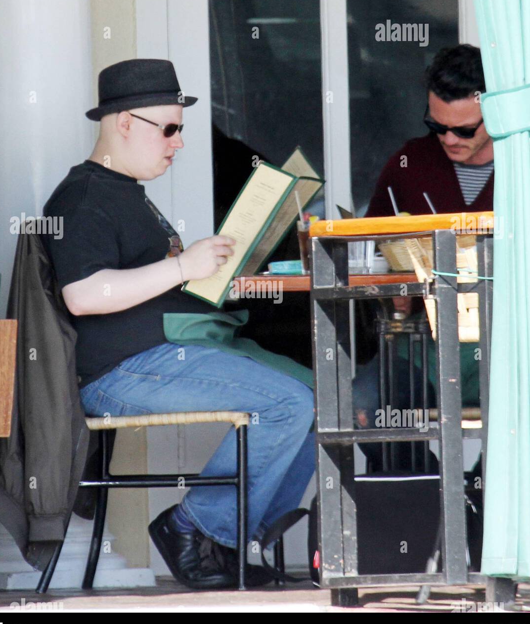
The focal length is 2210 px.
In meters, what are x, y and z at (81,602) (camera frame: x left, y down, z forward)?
(0.51, 0.81, 6.14)

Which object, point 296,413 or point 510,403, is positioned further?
point 296,413

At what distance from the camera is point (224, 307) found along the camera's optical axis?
840 cm

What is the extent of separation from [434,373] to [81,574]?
4.46 feet

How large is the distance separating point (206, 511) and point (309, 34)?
2475 mm

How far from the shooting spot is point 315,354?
531 cm

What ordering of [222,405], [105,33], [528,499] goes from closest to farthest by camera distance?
[528,499], [222,405], [105,33]

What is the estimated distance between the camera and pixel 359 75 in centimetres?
858

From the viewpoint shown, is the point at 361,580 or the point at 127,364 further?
the point at 127,364

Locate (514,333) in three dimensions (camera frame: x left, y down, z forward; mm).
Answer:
(-549, 46, 4869)

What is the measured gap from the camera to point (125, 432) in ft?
26.4

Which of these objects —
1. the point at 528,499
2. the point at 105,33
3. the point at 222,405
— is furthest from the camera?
the point at 105,33

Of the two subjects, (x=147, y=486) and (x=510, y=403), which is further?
(x=147, y=486)

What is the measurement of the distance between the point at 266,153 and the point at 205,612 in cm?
416

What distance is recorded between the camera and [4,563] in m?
7.20

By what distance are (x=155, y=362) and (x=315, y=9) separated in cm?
245

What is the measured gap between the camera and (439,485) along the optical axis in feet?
19.4

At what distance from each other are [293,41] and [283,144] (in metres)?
0.40

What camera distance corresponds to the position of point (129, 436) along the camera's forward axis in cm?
807

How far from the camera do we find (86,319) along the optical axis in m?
6.65

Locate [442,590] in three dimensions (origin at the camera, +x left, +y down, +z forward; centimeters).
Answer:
(-54, 84, 670)

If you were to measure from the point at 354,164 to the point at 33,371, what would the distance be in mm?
2538

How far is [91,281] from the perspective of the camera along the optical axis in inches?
250
